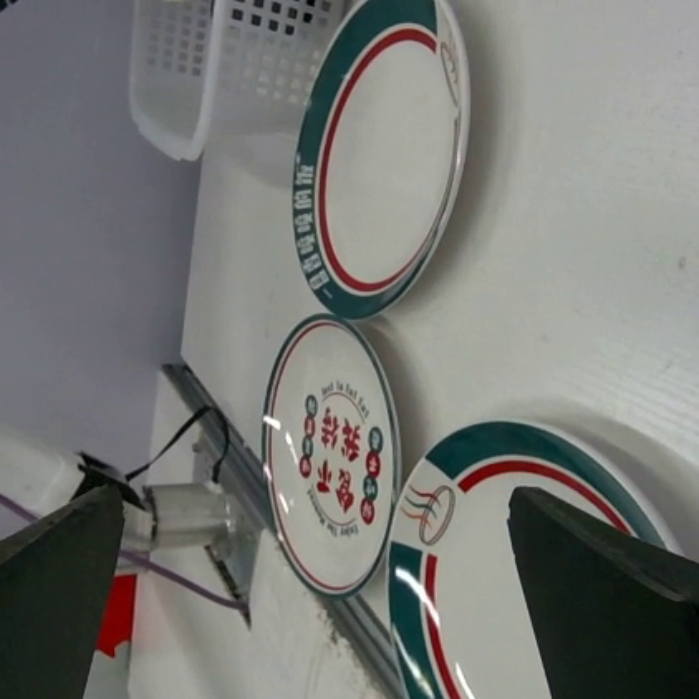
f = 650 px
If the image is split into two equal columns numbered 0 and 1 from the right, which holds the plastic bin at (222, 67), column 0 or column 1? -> Column 1
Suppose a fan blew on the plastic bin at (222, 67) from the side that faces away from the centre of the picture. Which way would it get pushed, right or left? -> Right
